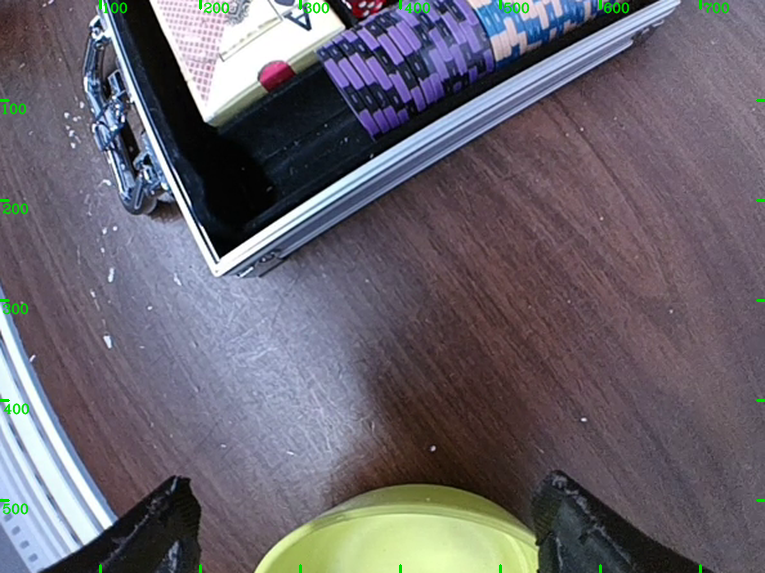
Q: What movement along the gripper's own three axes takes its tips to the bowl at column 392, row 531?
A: 1.2 cm right, then 7.1 cm down, then 3.7 cm forward.
